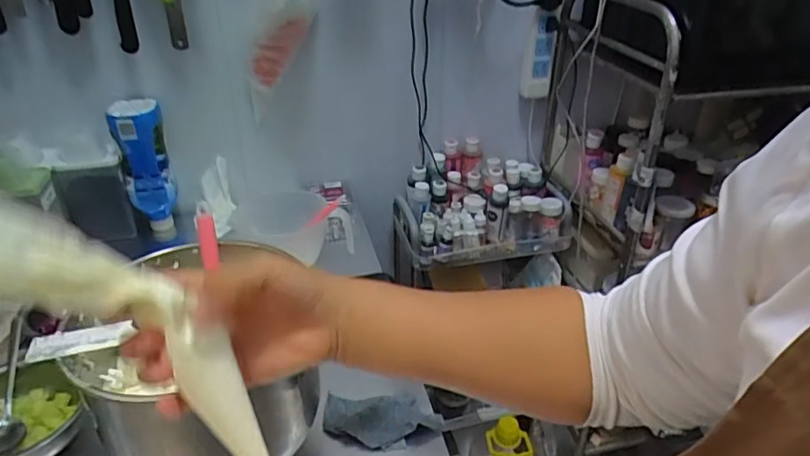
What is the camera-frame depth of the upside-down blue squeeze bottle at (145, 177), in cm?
106.4
